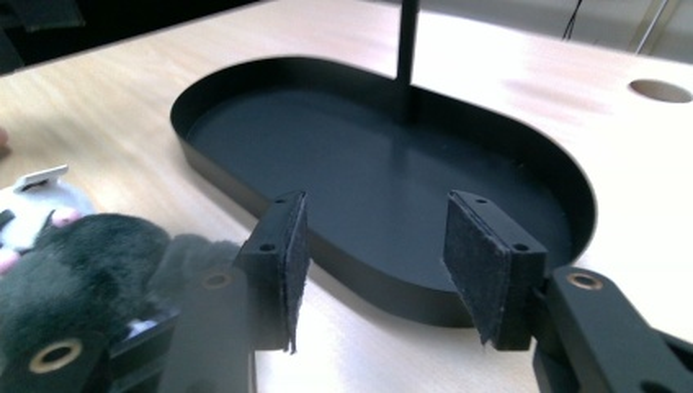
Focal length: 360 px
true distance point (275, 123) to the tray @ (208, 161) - 9.4 cm
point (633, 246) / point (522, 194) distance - 6.3 cm
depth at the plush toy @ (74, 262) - 13.6 cm
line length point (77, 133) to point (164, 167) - 10.3 cm
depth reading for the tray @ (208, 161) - 21.5 cm
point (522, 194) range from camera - 22.2 cm
